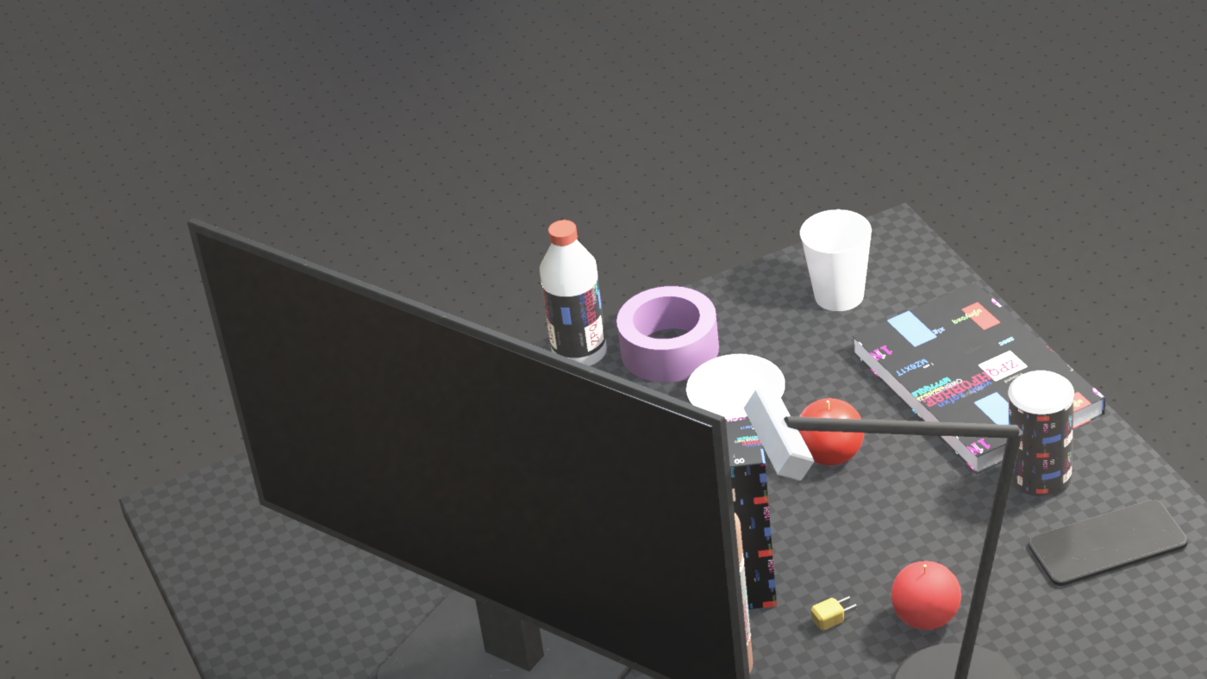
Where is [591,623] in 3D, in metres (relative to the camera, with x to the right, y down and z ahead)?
(-0.011, 0.265, 2.348)

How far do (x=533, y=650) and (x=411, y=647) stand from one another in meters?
0.132

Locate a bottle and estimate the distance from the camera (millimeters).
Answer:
[572, 297], 2783 millimeters

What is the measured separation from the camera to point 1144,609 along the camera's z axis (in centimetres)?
247.8

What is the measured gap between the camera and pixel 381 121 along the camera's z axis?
462.7cm

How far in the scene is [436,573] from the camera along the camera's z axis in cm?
245.7

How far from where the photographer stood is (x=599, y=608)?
2325 mm

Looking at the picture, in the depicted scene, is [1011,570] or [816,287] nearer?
[1011,570]

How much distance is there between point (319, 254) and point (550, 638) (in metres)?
1.921

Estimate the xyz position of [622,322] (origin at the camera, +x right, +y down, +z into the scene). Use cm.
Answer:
(2.2, -1.9, 282.6)

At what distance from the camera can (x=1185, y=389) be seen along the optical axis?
3.848 meters

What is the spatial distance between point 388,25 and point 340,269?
29.95 inches

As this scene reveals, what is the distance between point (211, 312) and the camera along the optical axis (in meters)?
2.416

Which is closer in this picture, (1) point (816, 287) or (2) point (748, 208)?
(1) point (816, 287)

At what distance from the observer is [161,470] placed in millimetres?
3944

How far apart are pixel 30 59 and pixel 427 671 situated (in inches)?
107.84

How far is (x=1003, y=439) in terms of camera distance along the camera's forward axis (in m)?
2.650

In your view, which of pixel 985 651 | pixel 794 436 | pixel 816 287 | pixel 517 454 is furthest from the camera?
pixel 816 287

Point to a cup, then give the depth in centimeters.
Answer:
(837, 258), 281.5 centimeters
